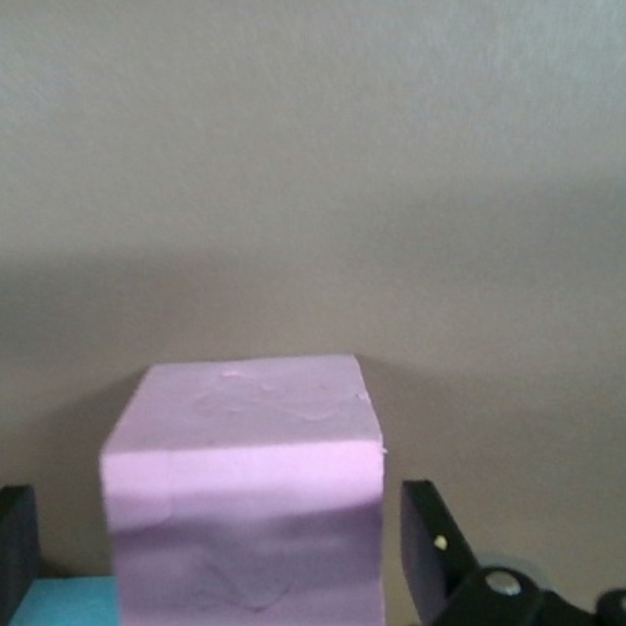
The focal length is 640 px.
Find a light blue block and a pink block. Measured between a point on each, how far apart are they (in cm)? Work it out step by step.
Light blue block: pixel (66, 613), depth ~ 19.4 cm
Pink block: pixel (243, 468), depth ~ 13.4 cm
Difference across the image ~ 8.5 cm
Depth difference = 19.4 - 13.4 = 6.0 cm
Straight-line distance = sqrt(difference across the image**2 + depth difference**2) = sqrt(8.5**2 + 6.0**2) = 10.4 cm
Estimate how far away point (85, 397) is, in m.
0.204
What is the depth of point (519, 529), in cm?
20.7
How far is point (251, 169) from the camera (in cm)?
19.0
